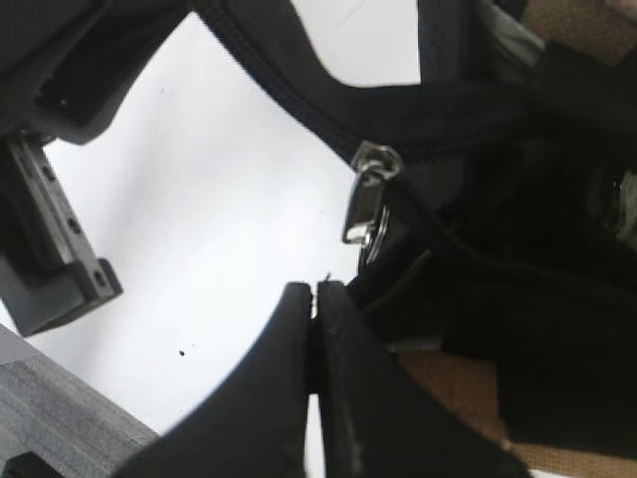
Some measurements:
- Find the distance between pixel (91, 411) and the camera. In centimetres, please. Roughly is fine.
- Approx. 138 centimetres
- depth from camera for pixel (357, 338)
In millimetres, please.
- Approx. 90 millimetres
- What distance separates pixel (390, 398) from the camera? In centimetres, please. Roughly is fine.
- Approx. 7 centimetres
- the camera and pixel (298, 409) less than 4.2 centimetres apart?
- No
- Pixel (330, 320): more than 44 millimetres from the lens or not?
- Yes
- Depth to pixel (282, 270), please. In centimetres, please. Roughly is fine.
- Approx. 37 centimetres
